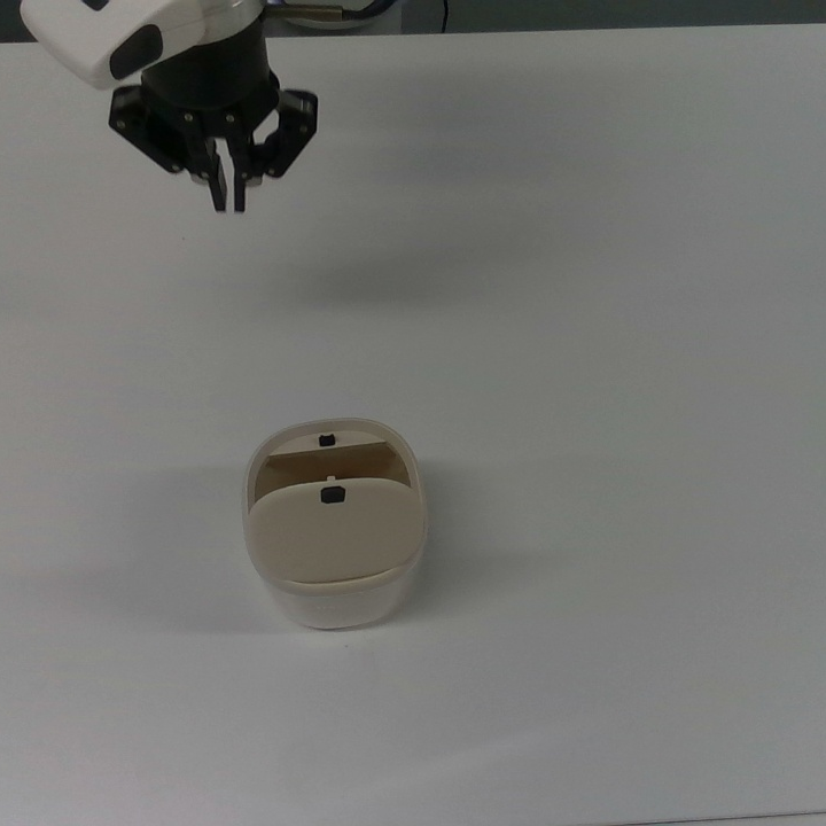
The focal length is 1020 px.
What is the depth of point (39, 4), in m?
0.518
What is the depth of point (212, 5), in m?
0.524
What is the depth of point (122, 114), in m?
0.636
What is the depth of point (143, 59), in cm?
52.7
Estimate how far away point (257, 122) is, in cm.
64.1
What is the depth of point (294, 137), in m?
0.650
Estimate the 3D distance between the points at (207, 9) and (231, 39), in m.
0.038
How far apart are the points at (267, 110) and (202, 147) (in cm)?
5.2
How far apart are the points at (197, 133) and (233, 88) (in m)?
0.063
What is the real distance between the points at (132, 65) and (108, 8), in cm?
2.9
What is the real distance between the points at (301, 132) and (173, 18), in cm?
13.9
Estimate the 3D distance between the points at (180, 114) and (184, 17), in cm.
10.8
